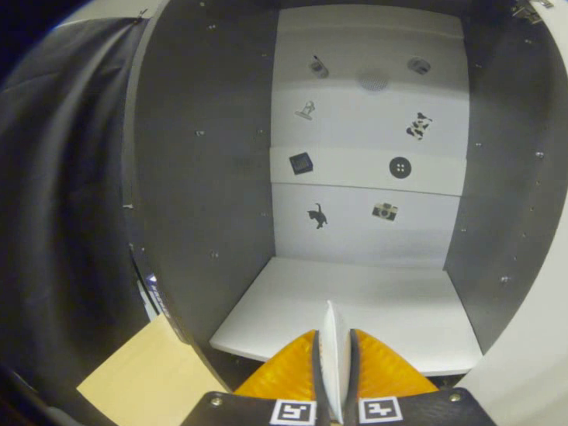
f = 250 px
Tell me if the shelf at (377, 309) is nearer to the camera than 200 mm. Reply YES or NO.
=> NO
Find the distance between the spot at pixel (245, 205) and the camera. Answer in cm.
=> 38.9 cm or so.
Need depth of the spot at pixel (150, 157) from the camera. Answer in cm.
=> I'd estimate 20.6 cm.
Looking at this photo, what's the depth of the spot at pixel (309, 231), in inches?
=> Close to 19.0 in.
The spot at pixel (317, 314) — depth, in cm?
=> The depth is 30.3 cm.
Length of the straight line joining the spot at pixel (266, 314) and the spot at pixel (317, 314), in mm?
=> 68 mm or so.
